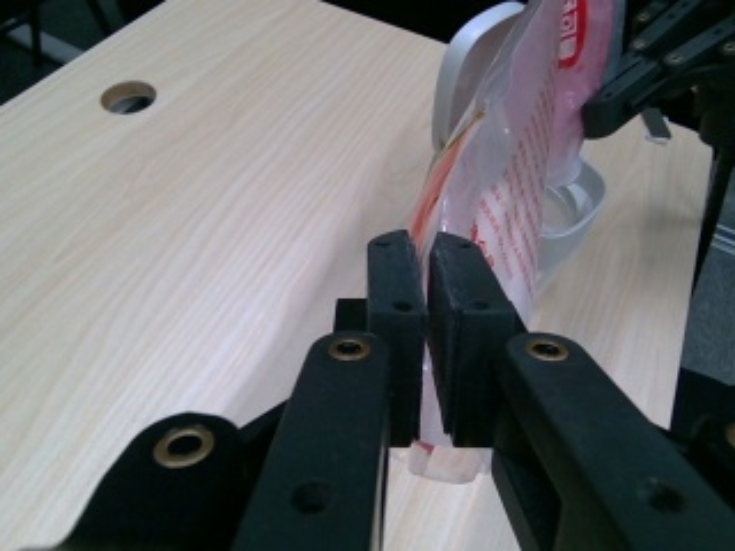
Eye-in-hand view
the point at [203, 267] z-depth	14.5 inches.
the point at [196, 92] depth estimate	18.9 inches.
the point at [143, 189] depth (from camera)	16.1 inches.
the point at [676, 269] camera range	15.4 inches.
